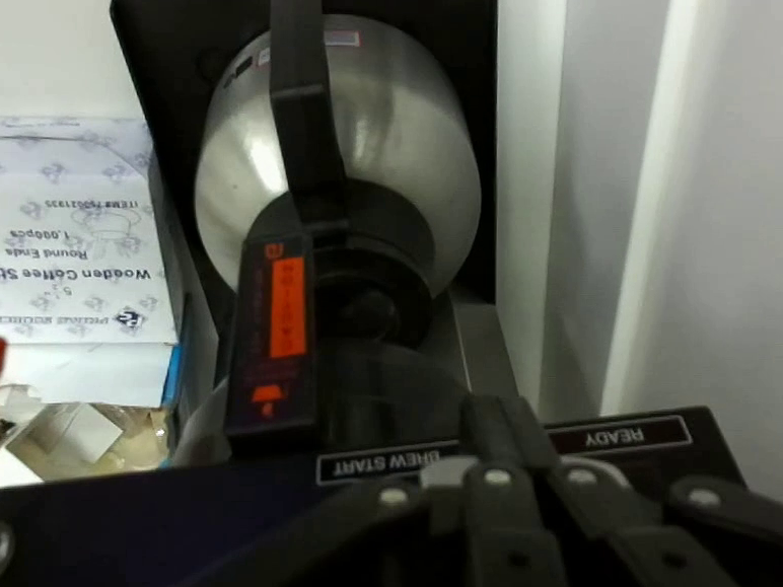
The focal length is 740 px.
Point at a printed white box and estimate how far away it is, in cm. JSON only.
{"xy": [25, 187], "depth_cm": 44.6}
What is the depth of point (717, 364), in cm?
34.9
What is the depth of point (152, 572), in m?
0.176
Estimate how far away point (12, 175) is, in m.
0.441
